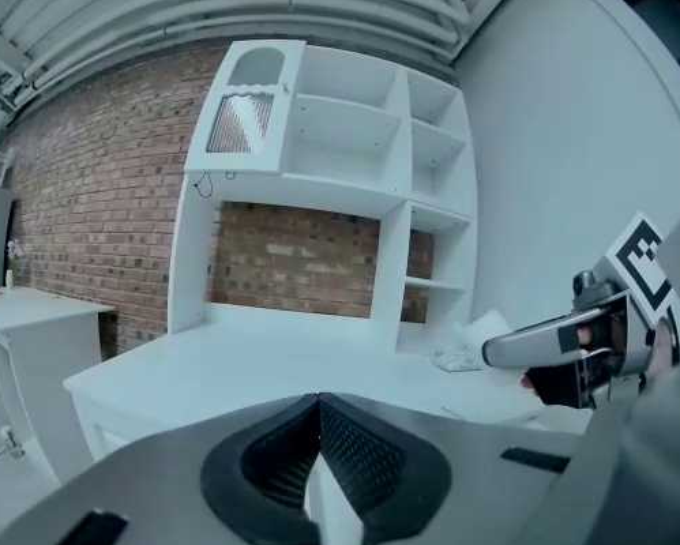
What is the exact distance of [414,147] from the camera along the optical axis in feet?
2.68

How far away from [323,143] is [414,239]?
1.964 feet

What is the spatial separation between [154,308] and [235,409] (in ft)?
2.76

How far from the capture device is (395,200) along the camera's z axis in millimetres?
672

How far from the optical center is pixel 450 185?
83.2 cm

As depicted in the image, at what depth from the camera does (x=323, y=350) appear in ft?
1.96

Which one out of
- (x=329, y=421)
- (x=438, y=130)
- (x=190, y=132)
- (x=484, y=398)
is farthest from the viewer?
(x=190, y=132)

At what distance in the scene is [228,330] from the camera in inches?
25.45

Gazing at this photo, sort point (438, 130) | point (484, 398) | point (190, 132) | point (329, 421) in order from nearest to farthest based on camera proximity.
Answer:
1. point (329, 421)
2. point (484, 398)
3. point (438, 130)
4. point (190, 132)

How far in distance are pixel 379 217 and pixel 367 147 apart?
1.062 feet

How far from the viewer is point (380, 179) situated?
2.812 feet

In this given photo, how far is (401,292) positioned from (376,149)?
0.64 metres

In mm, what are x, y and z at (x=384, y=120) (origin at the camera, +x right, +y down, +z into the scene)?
(176, -562, 686)

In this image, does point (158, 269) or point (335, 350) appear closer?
point (335, 350)

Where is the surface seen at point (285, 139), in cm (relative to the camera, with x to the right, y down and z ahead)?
(-16.1, -42.6, 59.0)

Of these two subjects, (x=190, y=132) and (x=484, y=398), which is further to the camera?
(x=190, y=132)

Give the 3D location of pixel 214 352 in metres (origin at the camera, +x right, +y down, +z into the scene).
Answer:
(-0.318, 0.200, 0.440)

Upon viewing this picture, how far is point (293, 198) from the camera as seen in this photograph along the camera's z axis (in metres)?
0.73

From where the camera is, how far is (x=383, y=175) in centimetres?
83.3

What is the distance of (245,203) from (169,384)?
772 millimetres

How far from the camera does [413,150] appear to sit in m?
0.84

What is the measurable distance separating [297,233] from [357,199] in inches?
12.13

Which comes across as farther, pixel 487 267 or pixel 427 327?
pixel 487 267
